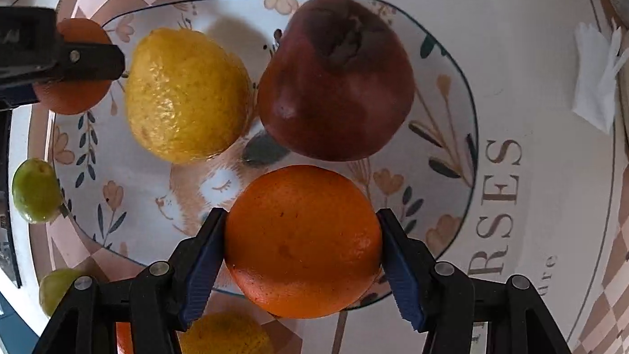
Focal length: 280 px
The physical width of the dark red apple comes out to 2.1 inches.
